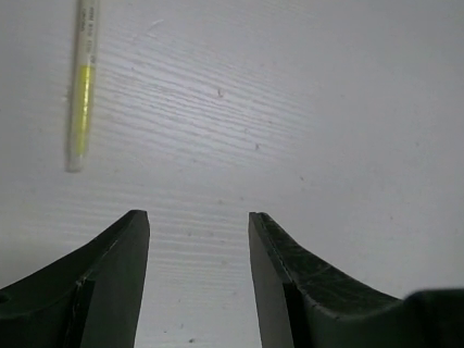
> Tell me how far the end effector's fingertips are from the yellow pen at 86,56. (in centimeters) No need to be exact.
12 centimeters
